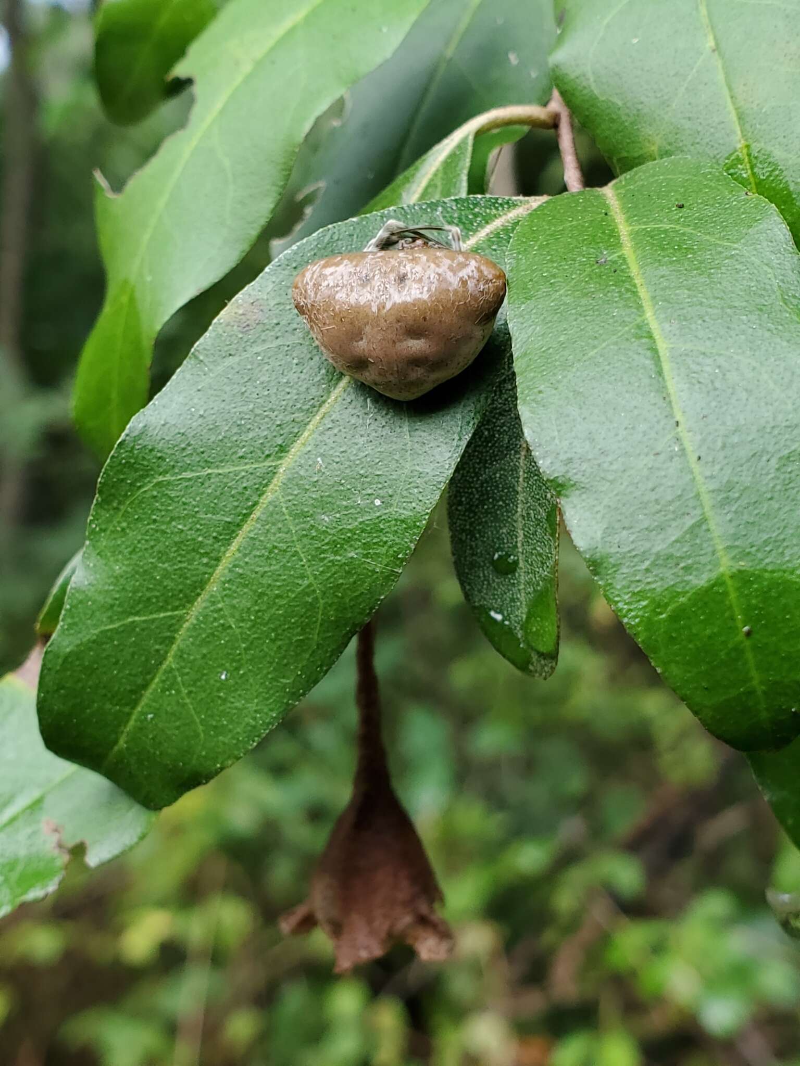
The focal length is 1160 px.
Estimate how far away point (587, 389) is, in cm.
6.4
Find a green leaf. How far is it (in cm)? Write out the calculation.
Position in the image: (249, 530)
Opposite edges: (99, 769), (475, 197)
Size in pixels = √((475 − 99)² + (769 − 197)²) = 685 px
Physical size ≈ 4.3 cm
Depth = focal length × physical size ÷ size in pixels = 1160 × 4.3 ÷ 685 = 7.3 cm
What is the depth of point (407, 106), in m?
0.106
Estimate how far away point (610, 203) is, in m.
0.073
